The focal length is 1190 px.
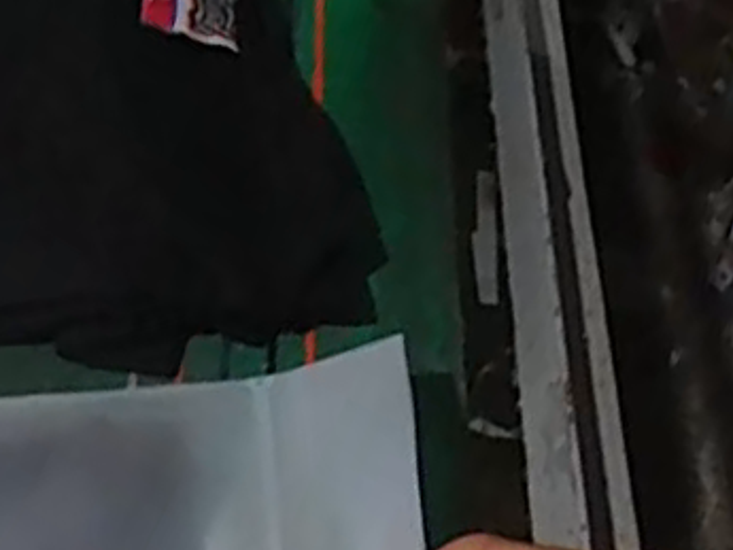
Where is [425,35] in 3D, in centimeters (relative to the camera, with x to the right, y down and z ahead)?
(2.7, -11.1, 56.4)

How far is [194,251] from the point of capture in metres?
0.410

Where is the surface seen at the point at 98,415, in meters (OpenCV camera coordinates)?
(-0.087, 0.046, 0.380)

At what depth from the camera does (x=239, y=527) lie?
358mm

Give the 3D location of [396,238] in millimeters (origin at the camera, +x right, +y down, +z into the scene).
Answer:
(11, -14, 475)

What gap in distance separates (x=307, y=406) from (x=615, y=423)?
135 millimetres

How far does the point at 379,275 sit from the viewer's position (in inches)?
18.04

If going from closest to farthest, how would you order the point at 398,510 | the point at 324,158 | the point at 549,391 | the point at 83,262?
1. the point at 398,510
2. the point at 83,262
3. the point at 549,391
4. the point at 324,158

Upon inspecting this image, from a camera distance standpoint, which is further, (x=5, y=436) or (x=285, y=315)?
(x=285, y=315)

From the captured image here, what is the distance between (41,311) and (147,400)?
0.047 m

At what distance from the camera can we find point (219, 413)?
1.279ft

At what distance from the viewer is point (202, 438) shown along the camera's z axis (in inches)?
14.98

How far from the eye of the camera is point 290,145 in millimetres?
465

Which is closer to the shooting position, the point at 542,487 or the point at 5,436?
the point at 5,436

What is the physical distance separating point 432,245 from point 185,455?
0.501ft

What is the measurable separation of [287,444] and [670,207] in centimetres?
151.5

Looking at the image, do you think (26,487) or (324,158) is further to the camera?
(324,158)

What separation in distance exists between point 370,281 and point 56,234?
12.3 centimetres

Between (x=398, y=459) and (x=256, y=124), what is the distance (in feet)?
0.507

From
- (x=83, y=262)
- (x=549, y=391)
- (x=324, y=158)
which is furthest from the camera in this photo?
(x=324, y=158)

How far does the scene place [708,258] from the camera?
70.31 inches

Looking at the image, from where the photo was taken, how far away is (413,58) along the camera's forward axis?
0.553 m

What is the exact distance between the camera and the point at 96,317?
396 mm
